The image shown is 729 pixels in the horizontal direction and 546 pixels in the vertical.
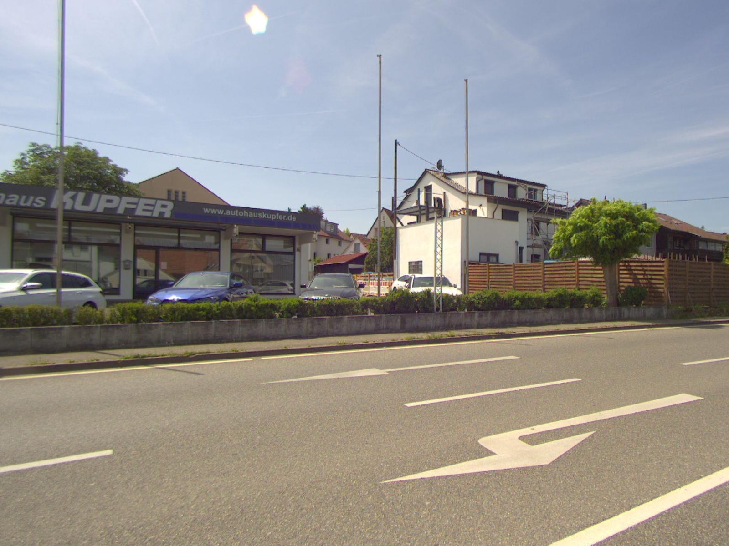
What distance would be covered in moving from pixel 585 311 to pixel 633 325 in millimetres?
1637

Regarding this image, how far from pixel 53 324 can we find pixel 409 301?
7615mm

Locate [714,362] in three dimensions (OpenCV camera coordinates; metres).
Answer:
(6.27, 1.55, 7.67)

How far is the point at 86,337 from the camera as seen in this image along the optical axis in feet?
28.1

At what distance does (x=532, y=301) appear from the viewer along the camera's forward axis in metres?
13.8

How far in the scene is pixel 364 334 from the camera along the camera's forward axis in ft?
33.7

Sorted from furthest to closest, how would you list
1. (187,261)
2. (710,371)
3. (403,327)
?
(187,261), (403,327), (710,371)

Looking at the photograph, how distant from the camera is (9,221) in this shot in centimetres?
1792

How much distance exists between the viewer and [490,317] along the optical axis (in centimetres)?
1296

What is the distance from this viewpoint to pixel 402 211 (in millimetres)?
36905

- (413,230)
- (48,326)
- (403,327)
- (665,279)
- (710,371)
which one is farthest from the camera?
(413,230)

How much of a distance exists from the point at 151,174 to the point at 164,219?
36.4 m

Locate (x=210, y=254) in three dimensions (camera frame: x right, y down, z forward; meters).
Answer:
(-7.68, -0.89, 22.95)

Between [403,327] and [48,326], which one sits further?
[403,327]

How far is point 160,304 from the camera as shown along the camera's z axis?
368 inches

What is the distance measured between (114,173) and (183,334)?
36065mm

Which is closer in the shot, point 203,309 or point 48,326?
point 48,326

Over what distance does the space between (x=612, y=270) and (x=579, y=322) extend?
21.2 feet

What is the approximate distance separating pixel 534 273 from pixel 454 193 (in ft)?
43.9

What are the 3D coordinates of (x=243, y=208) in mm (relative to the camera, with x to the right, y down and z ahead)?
(-5161, -2677, 19628)

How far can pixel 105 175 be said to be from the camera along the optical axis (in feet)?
128

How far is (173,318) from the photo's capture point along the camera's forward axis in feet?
30.5

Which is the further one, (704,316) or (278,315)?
(704,316)
